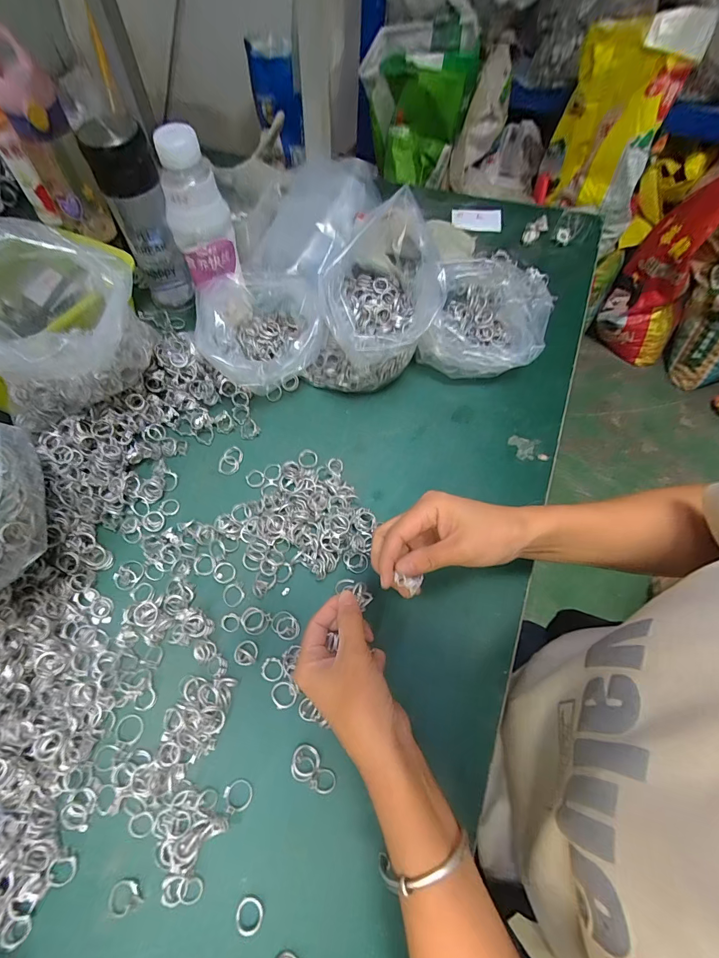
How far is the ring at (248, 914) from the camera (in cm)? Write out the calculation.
Edge pixels: (253, 895), (245, 938)
Actual size ≈ 3.2 cm
Apparent size = √((253 − 245)² + (938 − 895)²) = 44 px
Focal length ≈ 380 px
Distance = focal length × actual size ÷ apparent size = 380 × 3.2 ÷ 44 = 27.6 cm
